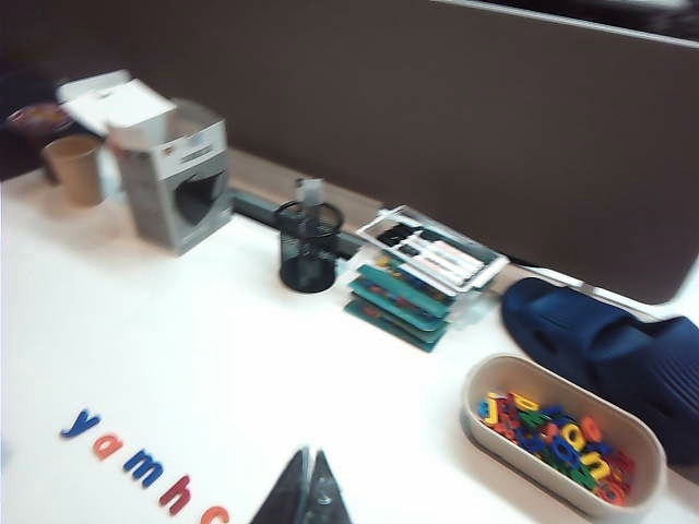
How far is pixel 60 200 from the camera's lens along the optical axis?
0.811 meters

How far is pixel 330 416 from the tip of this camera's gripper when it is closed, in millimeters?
451

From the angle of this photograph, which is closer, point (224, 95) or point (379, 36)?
point (379, 36)

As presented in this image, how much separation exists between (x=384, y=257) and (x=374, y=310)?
0.075 metres

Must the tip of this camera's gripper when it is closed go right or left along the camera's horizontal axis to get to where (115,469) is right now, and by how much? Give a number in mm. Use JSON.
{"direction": "left", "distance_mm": 215}

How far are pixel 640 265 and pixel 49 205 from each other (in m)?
0.881

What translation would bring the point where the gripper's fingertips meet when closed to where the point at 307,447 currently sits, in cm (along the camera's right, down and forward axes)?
(-3.9, 14.9, 40.2)

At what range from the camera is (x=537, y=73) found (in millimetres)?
588

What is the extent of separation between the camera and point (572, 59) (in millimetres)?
562

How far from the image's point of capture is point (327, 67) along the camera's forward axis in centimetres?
72.6

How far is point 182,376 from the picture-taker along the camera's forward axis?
0.554 m

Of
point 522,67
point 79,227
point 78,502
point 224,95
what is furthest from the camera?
point 224,95

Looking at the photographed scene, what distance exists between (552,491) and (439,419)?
124 millimetres

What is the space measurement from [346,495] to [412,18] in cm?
55.4

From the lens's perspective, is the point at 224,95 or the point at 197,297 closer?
the point at 197,297

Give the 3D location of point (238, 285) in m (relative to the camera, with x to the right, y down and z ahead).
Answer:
(-0.161, 0.034, 0.681)

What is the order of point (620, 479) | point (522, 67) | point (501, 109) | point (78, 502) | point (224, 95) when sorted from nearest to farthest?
point (78, 502), point (620, 479), point (522, 67), point (501, 109), point (224, 95)

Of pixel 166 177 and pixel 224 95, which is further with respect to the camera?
pixel 224 95

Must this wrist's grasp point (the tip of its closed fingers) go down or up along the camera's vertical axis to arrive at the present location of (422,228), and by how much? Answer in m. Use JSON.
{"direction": "up", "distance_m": 0.081}

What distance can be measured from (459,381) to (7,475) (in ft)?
1.510

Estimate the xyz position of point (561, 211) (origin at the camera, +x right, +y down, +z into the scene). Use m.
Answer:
(0.276, -0.066, 0.667)

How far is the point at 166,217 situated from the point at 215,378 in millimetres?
249

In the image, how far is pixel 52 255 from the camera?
70.0 cm

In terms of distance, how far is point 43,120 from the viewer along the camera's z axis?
2.560 ft

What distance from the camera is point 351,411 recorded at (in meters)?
0.536

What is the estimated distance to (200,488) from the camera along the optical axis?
0.457 meters

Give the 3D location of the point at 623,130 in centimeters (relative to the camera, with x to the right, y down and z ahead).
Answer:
(30.8, -15.0, 57.6)
